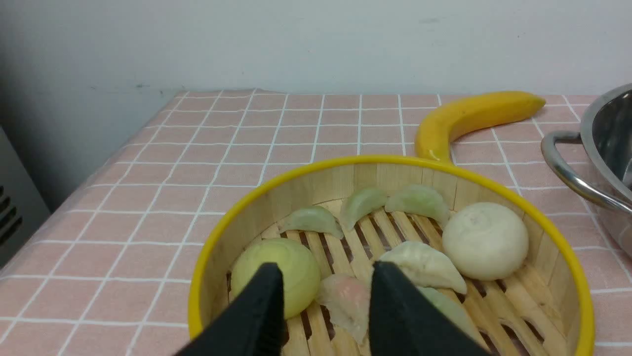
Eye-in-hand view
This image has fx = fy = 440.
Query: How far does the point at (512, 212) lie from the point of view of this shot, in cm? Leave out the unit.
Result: 29.2
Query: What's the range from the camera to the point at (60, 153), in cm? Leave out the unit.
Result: 66.1
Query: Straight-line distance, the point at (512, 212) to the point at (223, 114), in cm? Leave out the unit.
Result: 33.4
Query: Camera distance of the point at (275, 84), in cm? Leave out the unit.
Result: 54.3
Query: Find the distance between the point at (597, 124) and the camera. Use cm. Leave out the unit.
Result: 28.8
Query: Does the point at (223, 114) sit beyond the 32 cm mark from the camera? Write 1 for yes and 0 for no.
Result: 1
